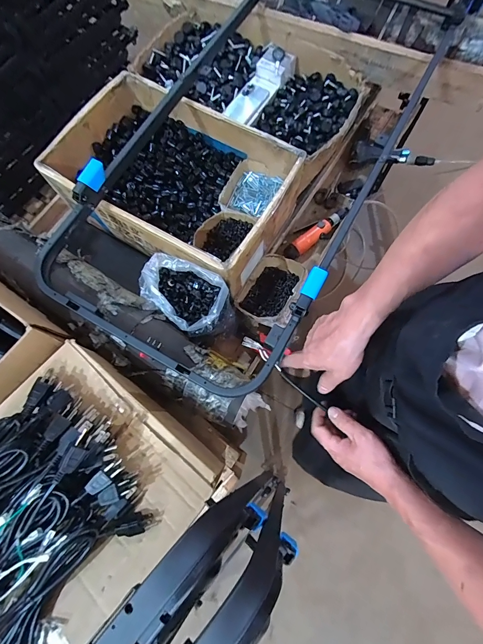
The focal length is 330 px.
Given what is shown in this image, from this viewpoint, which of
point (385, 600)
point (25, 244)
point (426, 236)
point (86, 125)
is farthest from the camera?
point (385, 600)

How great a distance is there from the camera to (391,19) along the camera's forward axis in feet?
2.84

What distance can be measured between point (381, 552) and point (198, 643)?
4.585 ft

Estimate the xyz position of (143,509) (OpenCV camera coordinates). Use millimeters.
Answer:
(-145, 275, 483)

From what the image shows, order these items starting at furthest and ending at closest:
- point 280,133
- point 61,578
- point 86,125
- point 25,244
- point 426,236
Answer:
point 280,133 → point 86,125 → point 25,244 → point 61,578 → point 426,236

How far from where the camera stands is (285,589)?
1.31 meters

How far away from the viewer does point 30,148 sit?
1.74 m

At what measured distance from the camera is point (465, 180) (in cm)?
36.7

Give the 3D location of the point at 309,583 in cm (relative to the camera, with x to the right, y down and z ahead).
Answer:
(27.6, 106.1, 133.1)

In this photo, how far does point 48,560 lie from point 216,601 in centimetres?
111.7

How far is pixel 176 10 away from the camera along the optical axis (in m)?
0.99

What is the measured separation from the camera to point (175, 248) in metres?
0.69

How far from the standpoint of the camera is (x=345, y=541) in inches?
55.09

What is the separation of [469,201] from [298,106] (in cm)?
74.3

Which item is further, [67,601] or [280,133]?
[280,133]

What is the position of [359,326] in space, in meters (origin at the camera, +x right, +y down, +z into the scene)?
(0.157, 0.006, 0.439)

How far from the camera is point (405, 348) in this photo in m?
0.40

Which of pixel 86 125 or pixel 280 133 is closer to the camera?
pixel 86 125

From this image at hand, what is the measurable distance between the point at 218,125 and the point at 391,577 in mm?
1767

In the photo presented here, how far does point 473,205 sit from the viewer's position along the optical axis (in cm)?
36.3

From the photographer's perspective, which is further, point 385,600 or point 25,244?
point 385,600

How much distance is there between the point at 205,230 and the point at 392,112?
0.77 meters

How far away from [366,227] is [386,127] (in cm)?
60.6
